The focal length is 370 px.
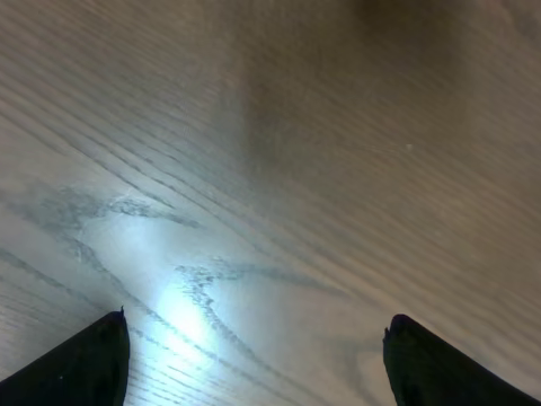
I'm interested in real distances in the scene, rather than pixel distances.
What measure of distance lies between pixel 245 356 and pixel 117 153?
153 millimetres

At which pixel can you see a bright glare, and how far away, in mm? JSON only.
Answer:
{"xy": [176, 321], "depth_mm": 233}

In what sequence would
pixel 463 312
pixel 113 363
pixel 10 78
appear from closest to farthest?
pixel 113 363 < pixel 10 78 < pixel 463 312

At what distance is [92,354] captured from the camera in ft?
0.248

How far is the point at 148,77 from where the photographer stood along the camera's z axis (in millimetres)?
196

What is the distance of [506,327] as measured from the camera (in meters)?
0.254

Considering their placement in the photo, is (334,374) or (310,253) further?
(334,374)

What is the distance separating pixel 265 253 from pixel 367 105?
0.347ft

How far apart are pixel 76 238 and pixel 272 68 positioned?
152mm

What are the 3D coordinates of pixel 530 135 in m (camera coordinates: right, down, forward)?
(0.155, -0.040, 0.223)

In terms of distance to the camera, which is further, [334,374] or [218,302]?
[334,374]

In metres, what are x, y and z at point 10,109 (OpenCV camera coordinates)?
(-0.143, -0.051, 0.194)

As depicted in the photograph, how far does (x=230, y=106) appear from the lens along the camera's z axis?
204mm

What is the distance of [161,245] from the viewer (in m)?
0.220

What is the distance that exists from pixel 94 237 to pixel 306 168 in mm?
133

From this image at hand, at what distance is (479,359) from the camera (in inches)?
10.19

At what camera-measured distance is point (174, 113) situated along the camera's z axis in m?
0.202

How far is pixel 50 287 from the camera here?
8.69 inches
